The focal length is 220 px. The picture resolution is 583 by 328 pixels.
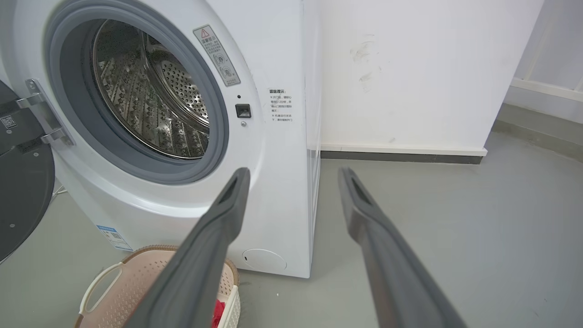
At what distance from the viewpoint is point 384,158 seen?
39.94 inches

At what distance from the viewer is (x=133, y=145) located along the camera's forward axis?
0.527 meters

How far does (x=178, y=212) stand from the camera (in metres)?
0.513

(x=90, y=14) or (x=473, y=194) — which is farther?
(x=473, y=194)

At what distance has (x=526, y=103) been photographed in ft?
3.913

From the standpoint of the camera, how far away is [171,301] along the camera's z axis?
53 mm

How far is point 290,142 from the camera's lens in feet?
1.135

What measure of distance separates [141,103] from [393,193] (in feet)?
3.051

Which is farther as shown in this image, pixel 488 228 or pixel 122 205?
pixel 488 228

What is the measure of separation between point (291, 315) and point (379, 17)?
3.021ft

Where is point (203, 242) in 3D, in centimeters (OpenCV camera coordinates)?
(-2.7, 2.5, 7.0)

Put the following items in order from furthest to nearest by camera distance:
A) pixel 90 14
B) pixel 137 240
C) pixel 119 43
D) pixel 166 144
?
1. pixel 166 144
2. pixel 137 240
3. pixel 119 43
4. pixel 90 14

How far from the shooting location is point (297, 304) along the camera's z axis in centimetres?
55.5

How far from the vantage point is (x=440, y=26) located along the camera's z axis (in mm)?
710

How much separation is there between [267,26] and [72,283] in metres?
0.891

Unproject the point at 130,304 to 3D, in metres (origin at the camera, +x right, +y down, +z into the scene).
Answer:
(-0.374, 0.339, 0.508)

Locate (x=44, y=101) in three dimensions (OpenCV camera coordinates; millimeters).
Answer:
(-471, -115, 407)

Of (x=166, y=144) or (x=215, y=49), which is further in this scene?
(x=166, y=144)

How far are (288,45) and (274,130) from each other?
0.389 ft

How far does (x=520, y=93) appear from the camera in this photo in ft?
3.893

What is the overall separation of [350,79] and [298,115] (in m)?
0.630

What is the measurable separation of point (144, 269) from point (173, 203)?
0.674 feet

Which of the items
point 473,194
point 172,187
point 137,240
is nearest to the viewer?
point 172,187
